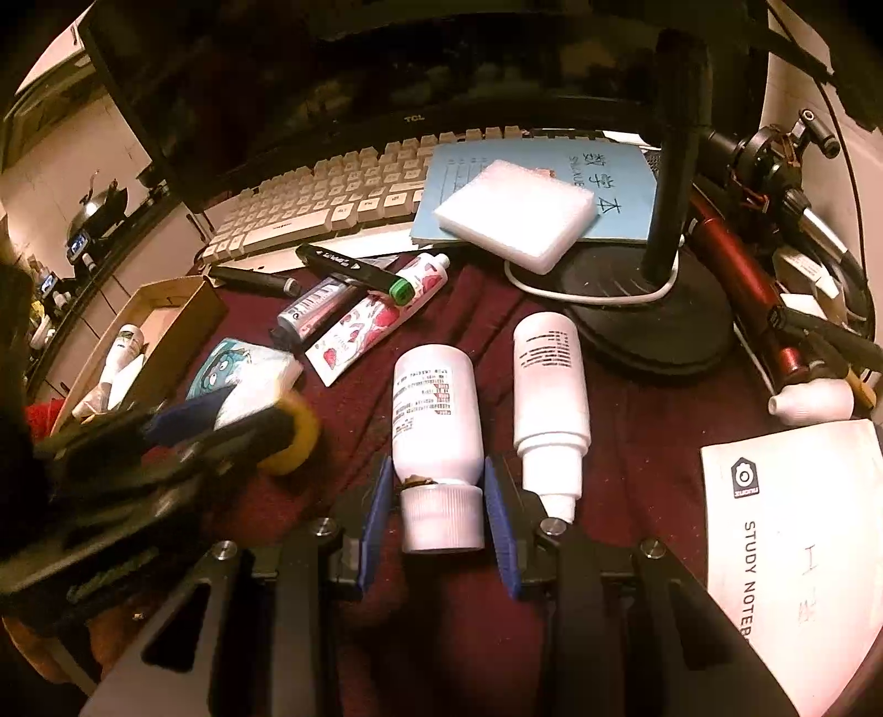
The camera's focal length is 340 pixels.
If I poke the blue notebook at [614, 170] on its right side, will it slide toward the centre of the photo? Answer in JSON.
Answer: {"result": "yes"}
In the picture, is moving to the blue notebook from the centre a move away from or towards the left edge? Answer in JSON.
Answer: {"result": "away from"}
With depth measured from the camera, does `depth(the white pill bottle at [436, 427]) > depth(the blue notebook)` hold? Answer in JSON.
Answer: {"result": "no"}
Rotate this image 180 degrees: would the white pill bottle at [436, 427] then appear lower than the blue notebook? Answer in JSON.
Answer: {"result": "no"}
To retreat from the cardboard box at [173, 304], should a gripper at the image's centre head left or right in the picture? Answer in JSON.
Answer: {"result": "right"}
